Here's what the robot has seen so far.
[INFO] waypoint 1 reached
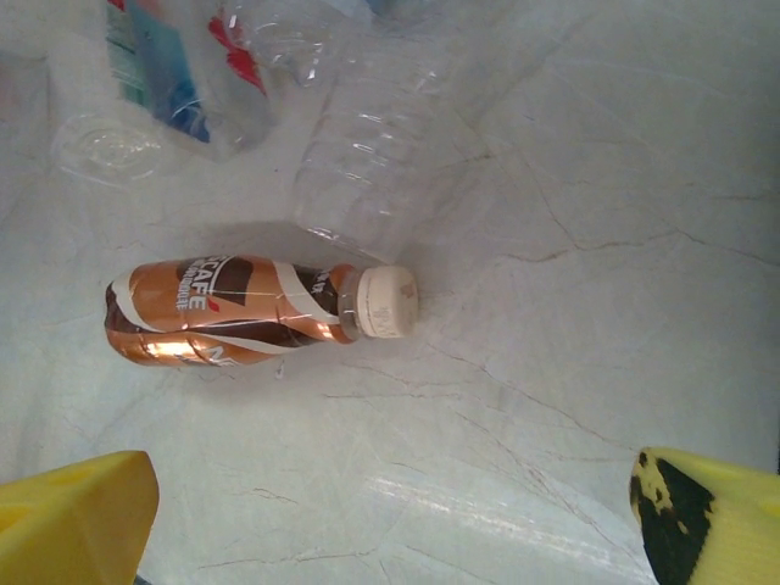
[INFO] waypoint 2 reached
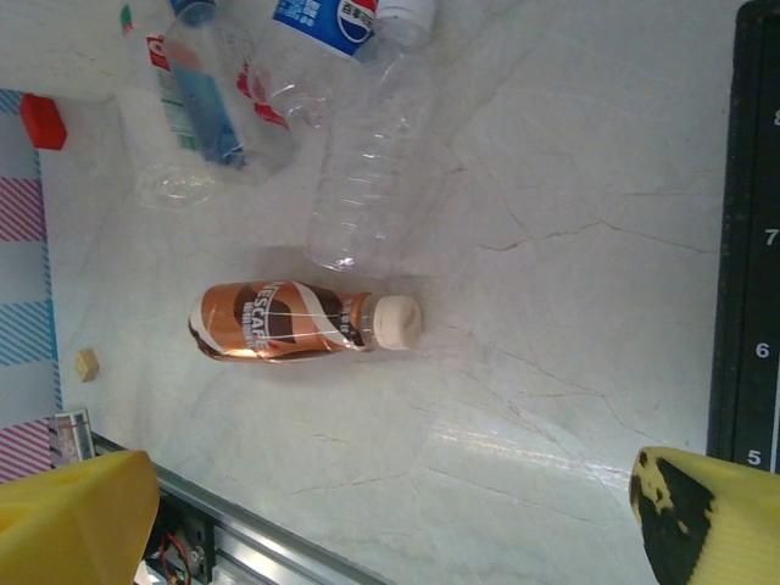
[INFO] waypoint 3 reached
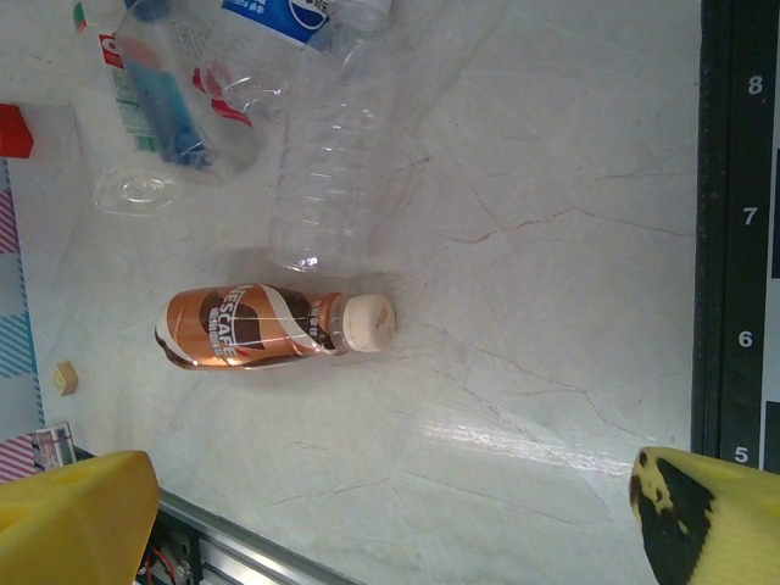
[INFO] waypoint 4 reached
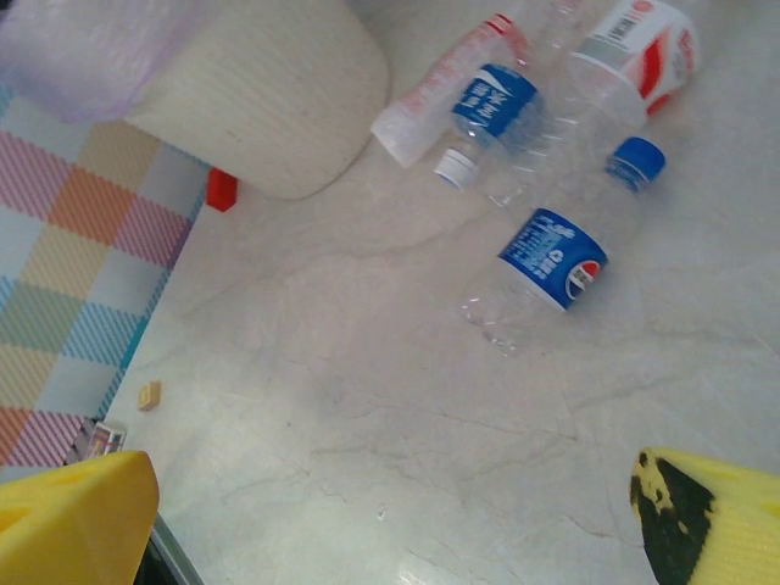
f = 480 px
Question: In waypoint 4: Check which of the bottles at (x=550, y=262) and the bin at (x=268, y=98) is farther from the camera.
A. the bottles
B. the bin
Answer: B. the bin

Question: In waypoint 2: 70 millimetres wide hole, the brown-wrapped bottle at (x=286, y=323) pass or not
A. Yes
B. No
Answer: A. Yes

